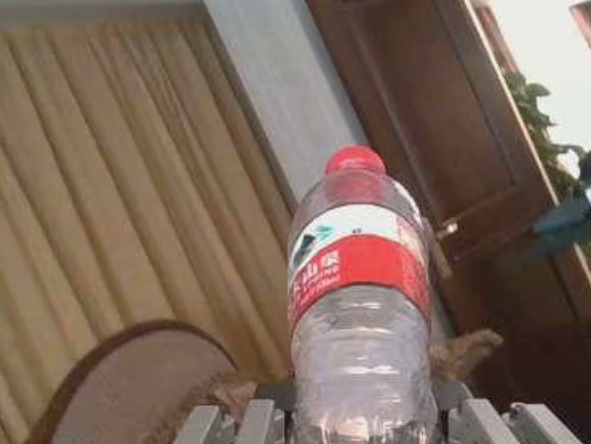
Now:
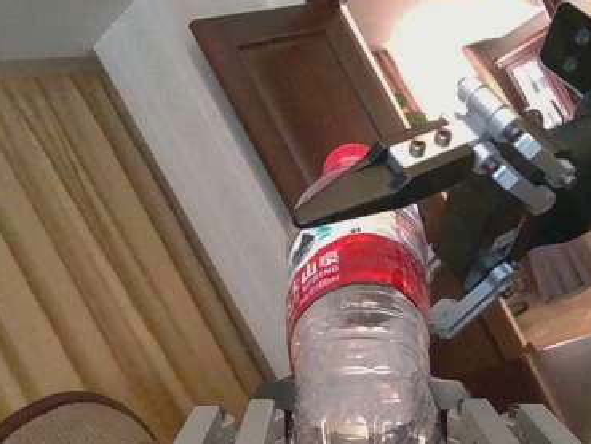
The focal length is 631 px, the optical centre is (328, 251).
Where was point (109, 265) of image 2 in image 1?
[203, 206]
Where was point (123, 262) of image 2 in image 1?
[216, 204]
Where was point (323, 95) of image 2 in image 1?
[421, 50]
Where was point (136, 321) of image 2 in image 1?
[225, 261]
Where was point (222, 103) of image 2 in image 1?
[322, 54]
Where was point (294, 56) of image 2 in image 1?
[396, 10]
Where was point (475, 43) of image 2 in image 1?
[584, 3]
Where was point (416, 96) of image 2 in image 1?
[515, 57]
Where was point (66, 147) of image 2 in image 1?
[169, 91]
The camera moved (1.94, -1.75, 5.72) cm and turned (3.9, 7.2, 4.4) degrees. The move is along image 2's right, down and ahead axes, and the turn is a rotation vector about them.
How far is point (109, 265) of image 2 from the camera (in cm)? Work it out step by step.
In image 1: (203, 206)
Lens distortion: small
With the camera's turn undone = (203, 206) rotated by (-3.9, -7.2, -4.4) degrees = (117, 261)
Shift in x = 117 - 109 = 8 px, too small to triangulate
Depth by eye ≈ 266.1 cm
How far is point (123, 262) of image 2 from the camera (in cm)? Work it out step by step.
In image 1: (216, 204)
Lens distortion: small
With the camera's turn undone = (216, 204) rotated by (-3.9, -7.2, -4.4) degrees = (131, 258)
Shift in x = 131 - 123 = 8 px, too small to triangulate
Depth by eye ≈ 279.8 cm
